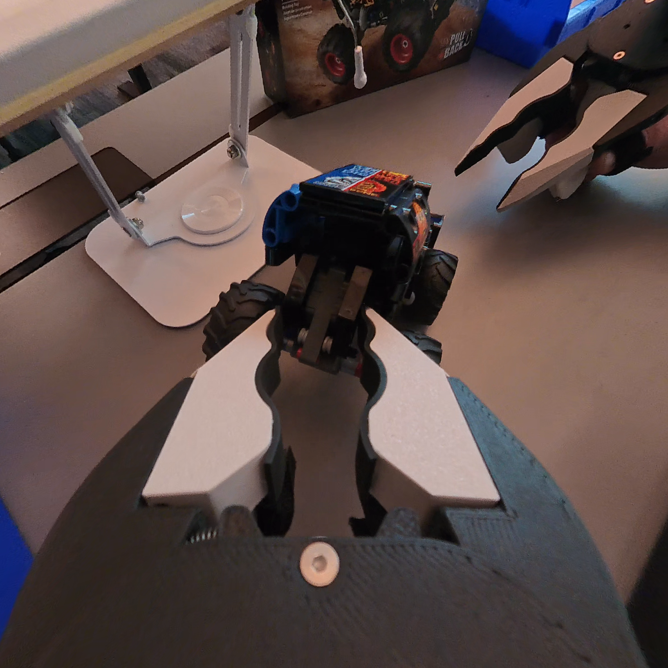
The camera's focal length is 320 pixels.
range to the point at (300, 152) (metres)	0.368
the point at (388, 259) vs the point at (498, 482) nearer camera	point at (498, 482)
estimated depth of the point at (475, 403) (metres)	0.085
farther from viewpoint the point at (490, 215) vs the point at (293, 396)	point at (490, 215)
